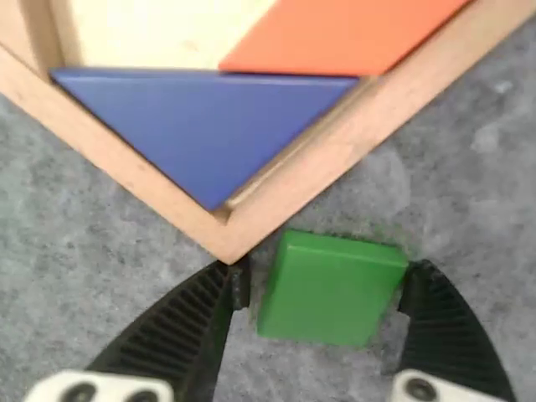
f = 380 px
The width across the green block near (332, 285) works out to 36 millimeters.
